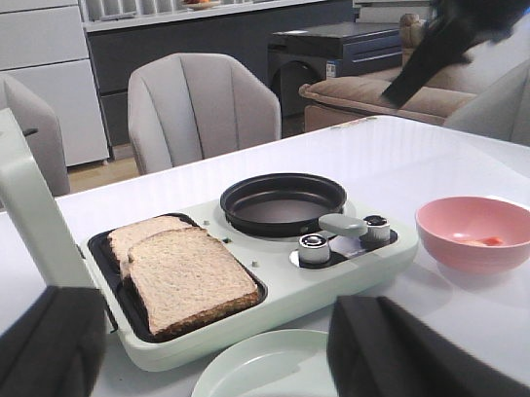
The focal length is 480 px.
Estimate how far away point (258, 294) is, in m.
0.47
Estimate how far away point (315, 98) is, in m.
2.00
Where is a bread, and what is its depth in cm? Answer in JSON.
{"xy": [191, 283], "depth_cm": 46.6}
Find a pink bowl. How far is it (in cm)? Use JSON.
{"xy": [450, 222], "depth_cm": 61.6}
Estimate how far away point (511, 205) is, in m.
0.59
